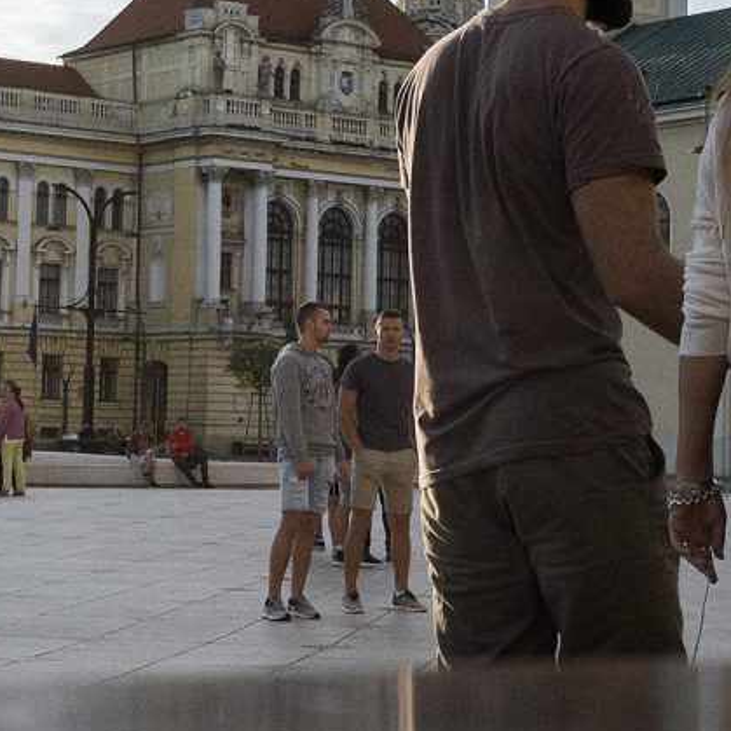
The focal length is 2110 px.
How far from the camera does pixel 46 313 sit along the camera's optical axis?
235 ft

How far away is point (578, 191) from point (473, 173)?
0.56 feet

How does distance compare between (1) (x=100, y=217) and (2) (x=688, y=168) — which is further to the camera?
(1) (x=100, y=217)

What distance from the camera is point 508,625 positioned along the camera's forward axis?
8.39 feet

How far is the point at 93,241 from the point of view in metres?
47.4

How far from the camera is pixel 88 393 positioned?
51690mm

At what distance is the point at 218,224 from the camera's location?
233 ft

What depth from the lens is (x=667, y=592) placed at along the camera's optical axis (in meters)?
2.48

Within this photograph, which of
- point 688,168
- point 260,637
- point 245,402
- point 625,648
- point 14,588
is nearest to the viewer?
point 625,648

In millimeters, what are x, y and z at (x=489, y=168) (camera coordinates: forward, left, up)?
(2686, -157, 250)

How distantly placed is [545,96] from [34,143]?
70160mm

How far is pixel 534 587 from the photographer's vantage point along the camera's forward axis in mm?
2576

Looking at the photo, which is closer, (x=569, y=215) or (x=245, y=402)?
(x=569, y=215)

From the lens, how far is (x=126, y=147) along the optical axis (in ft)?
241

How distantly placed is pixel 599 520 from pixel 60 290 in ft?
234

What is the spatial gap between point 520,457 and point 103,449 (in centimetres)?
4628

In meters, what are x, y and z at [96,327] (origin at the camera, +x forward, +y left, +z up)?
(71.99, 9.18, 1.31)

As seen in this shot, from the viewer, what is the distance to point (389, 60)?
256ft

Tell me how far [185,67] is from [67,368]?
11283mm

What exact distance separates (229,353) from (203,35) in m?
11.2

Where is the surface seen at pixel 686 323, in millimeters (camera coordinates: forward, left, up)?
(2605, -394, 51)

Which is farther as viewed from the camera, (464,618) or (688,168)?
(688,168)

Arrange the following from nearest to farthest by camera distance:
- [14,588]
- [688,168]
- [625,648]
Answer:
1. [625,648]
2. [14,588]
3. [688,168]
